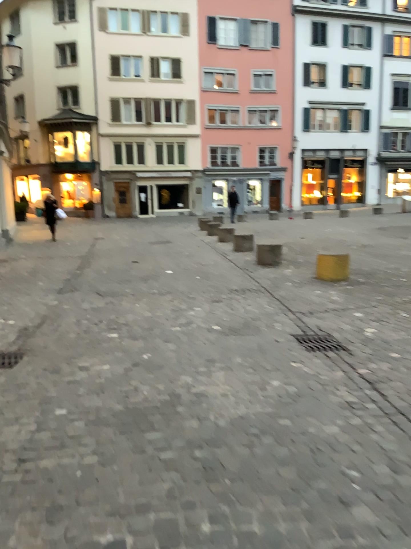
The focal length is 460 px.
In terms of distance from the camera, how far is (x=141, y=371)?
3633 mm

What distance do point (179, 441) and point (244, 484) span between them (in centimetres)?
52

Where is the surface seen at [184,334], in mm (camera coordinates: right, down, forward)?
(-207, 666, 4609)

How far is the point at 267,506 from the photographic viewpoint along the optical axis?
196cm

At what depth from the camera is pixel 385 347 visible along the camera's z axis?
4137mm

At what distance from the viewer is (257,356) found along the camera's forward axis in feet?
13.0

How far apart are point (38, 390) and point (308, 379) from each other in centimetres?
200

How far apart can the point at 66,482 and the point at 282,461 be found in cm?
107

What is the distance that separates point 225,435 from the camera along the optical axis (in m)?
2.57

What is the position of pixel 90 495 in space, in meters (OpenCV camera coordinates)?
(-0.52, 1.03, 2.08)

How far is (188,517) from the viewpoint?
1.90m

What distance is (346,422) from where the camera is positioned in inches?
108

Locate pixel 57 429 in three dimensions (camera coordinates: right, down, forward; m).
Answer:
(-0.88, 0.96, 2.73)

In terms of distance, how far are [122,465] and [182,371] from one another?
1.33 metres

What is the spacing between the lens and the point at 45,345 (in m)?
4.47

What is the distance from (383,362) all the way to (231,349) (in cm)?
129

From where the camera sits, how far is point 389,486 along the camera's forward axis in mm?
2104
